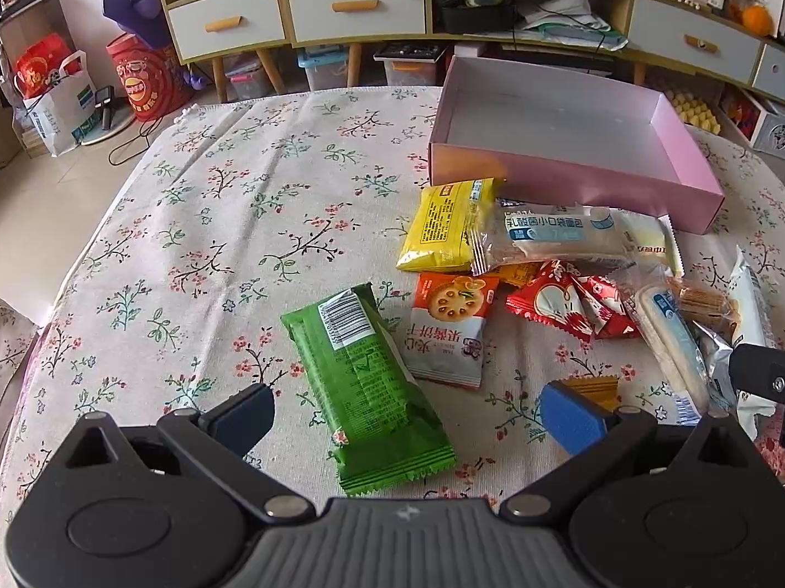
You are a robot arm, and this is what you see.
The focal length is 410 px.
If the yellow packet seen at x=436, y=243 were put where the green packet seen at x=387, y=432 is and the green packet seen at x=387, y=432 where the yellow packet seen at x=436, y=243 is, would the green packet seen at x=387, y=432 be moving away from the camera? Yes
At a constant speed, which of the yellow packet seen at x=436, y=243 or the green packet seen at x=387, y=432 would the camera reach later if heading straight for it? The yellow packet
Suppose the image were accidentally flipped top-to-bottom. On which side of centre would the pink box seen at x=565, y=136 then be, right or left? Right
